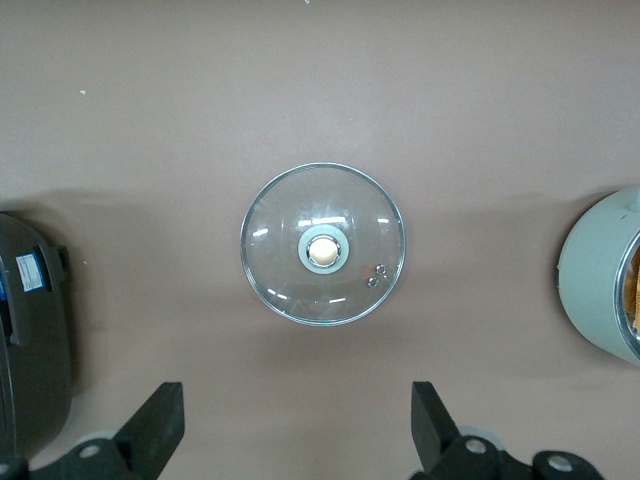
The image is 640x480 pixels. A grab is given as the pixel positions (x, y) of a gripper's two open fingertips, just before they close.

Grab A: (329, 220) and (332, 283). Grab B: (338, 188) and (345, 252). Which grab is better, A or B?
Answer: A

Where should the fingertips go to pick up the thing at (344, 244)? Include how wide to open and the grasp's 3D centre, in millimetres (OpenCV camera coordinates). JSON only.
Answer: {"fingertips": [[317, 221], [324, 283]], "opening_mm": 86, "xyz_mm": [-3, 12, 536]}

